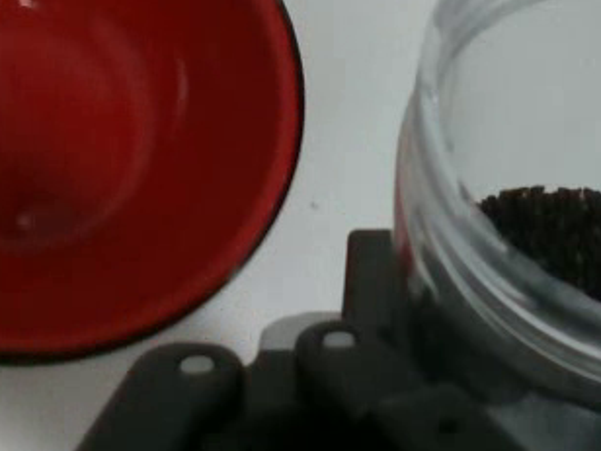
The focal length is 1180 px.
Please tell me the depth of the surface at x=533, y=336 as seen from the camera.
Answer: 143 millimeters
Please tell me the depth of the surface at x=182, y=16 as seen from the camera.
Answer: 385 millimeters
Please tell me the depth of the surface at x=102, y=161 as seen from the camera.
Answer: 396 millimeters
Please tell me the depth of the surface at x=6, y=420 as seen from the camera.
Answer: 387 millimeters
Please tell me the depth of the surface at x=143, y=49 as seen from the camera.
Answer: 399 millimeters
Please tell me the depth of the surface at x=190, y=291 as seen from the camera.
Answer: 343 millimeters
